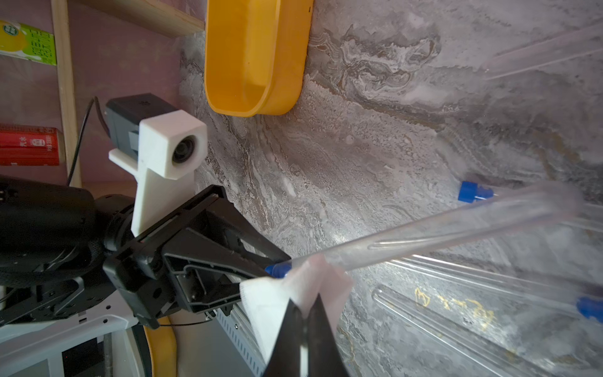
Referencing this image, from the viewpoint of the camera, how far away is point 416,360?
21.2 centimetres

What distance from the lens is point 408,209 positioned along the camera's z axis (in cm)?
20.8

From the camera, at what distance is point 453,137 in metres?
0.18

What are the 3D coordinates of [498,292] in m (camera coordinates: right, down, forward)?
(0.156, 0.080, 0.167)

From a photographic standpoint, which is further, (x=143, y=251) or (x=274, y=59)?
(x=274, y=59)

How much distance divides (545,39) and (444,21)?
0.07m

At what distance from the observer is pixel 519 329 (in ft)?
0.53

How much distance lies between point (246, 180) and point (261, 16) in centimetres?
24.6

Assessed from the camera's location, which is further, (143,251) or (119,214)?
(119,214)

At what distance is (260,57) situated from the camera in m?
0.34

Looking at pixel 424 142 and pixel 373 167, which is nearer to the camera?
pixel 424 142

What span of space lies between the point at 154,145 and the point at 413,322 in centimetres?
26.2

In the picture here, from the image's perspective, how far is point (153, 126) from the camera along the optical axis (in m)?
0.12

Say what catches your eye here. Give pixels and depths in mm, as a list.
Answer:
- white wipe [280, 301]: 104 mm

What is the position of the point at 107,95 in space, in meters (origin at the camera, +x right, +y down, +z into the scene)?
(-0.471, -0.203, 0.513)

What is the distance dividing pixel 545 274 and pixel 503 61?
146 mm

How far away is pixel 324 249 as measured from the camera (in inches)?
10.56

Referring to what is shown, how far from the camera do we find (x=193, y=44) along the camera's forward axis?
49.6 centimetres
